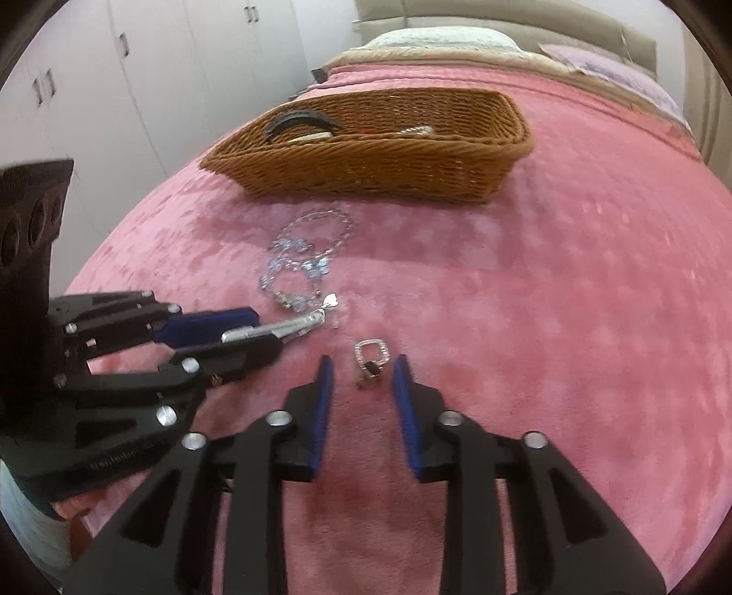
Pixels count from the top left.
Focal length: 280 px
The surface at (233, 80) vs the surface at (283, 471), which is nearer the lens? The surface at (283, 471).
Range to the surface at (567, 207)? 18.5 cm.
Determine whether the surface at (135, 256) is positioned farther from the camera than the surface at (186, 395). Yes.
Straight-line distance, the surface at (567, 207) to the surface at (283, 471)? 25.8 cm.
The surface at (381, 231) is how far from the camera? 18.9 cm.
